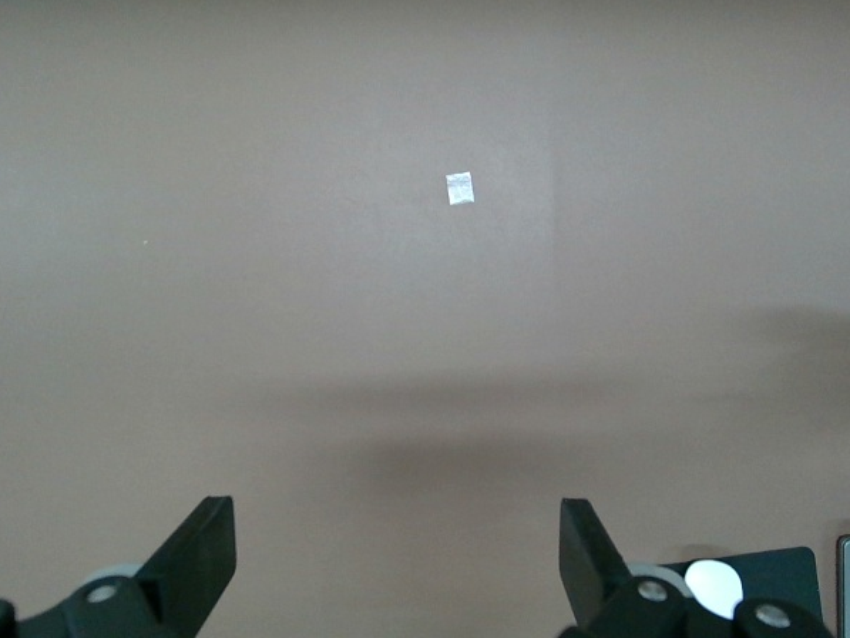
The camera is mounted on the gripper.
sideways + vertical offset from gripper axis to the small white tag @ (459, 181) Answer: Right: 4 cm, then up: 15 cm.
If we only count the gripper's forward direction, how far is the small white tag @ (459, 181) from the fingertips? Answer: ~39 cm.
